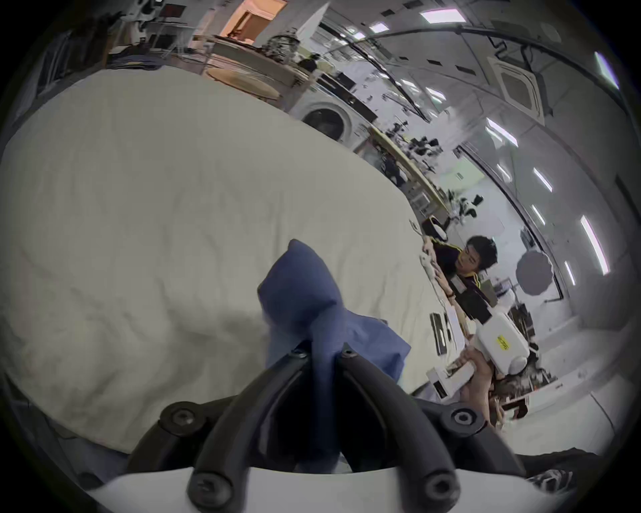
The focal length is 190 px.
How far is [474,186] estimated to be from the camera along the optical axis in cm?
354.3

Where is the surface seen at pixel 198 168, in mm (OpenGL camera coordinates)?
(-231, 166, -285)

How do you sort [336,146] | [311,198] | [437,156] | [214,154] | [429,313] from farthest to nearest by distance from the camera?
[437,156] > [336,146] > [429,313] > [311,198] > [214,154]

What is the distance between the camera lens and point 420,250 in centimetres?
87.5

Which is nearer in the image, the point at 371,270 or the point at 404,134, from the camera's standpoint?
the point at 371,270

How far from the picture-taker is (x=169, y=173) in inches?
9.44

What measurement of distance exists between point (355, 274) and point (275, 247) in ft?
0.659

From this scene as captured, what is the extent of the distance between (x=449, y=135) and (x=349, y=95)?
6.235 meters

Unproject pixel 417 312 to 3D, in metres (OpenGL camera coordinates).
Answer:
(0.316, -0.180, -0.551)

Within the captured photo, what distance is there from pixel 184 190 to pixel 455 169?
6.019 m

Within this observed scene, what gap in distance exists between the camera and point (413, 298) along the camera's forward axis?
1.874ft

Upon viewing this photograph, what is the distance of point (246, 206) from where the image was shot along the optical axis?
0.327m

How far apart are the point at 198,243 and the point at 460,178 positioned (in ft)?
18.887

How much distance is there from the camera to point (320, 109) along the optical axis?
1133 millimetres

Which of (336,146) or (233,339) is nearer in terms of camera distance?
(233,339)

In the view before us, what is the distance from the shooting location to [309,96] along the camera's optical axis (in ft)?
3.360

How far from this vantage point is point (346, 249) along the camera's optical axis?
0.459 m

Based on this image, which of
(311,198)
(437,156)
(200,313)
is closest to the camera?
(200,313)

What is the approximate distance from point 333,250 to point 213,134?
1.352 feet

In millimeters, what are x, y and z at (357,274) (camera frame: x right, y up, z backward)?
(86, -41, -440)

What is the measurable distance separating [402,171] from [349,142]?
3374mm

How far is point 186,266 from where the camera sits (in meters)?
0.213

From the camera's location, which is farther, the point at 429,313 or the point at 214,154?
the point at 429,313
